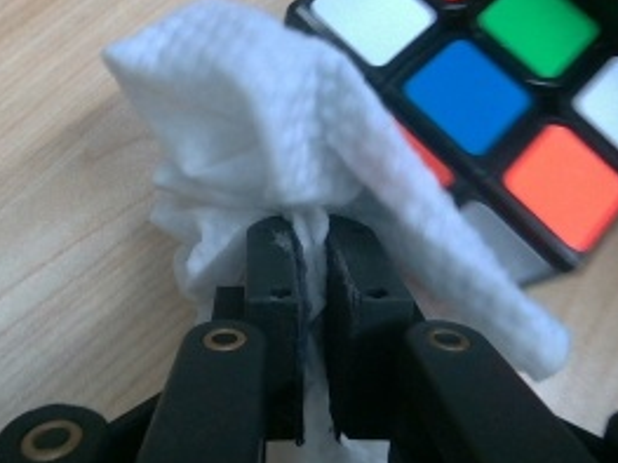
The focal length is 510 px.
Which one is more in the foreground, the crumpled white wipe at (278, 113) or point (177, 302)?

The crumpled white wipe at (278, 113).

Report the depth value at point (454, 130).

7.8 cm.

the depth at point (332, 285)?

8.2 cm.

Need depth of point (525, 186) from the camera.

7.7 cm.

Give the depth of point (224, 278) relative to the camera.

9.4 cm.

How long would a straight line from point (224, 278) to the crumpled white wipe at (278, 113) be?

3.3 cm.

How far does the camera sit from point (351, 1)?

7.9 cm.

